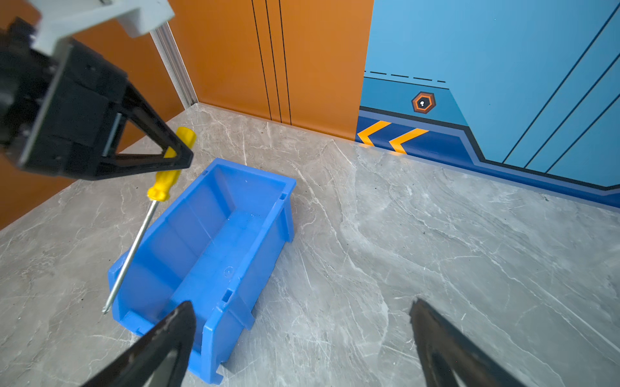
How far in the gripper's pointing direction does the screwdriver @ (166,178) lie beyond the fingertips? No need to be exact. 11 centimetres forward.
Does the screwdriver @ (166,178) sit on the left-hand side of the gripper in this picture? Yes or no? Yes.
